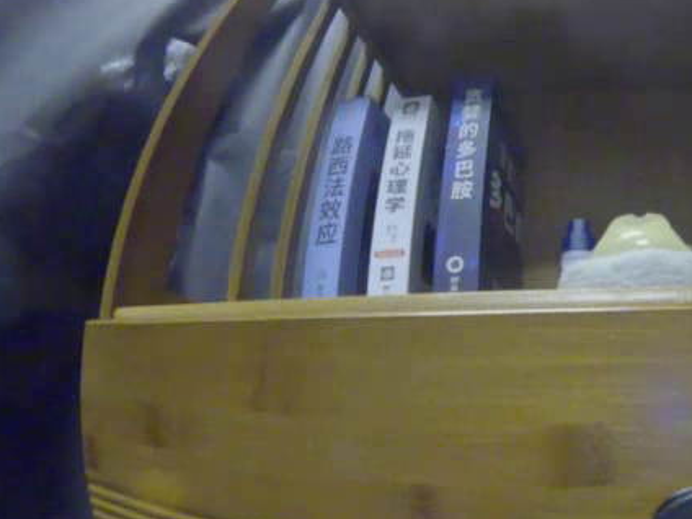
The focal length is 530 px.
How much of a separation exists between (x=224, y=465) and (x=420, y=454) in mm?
84

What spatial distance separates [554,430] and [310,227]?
12.83 inches

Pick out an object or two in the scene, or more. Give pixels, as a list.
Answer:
- countertop (490, 297)

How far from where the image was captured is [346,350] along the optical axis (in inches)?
7.04

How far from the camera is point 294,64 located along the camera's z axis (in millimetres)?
438

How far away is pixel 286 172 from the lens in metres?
0.425

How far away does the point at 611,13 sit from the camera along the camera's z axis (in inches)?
17.31

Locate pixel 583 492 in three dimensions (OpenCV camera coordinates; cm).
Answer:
(6.2, 7.6, 12.7)

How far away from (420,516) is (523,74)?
0.564 meters

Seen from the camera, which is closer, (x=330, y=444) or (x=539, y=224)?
(x=330, y=444)

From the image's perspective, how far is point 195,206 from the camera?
2.545ft

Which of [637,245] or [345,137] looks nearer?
[637,245]

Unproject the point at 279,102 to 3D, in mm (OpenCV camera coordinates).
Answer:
(-67, -141, 421)

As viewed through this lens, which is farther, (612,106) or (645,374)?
(612,106)

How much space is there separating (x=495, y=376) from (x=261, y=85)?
0.807 metres

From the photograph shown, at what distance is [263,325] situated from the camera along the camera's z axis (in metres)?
0.200

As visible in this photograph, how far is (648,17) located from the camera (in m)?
0.427

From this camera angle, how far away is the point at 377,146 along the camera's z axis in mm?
466
